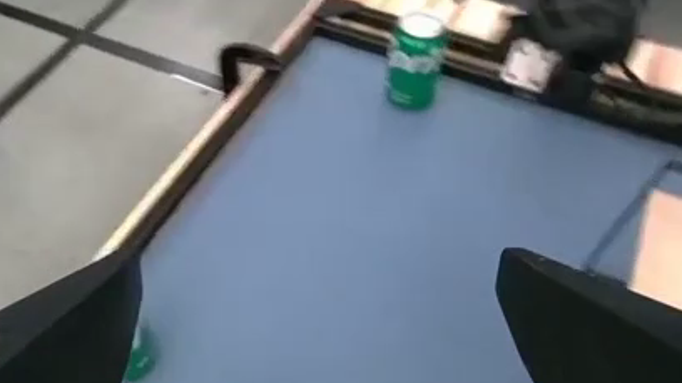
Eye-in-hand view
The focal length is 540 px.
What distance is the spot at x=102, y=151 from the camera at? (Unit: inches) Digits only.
68.9

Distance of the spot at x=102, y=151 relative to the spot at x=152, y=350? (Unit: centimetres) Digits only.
141.2

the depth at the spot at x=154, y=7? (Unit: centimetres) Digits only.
221.9

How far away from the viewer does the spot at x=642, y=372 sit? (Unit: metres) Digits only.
0.077

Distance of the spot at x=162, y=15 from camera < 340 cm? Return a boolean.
true

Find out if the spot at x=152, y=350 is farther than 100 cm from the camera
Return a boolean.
false

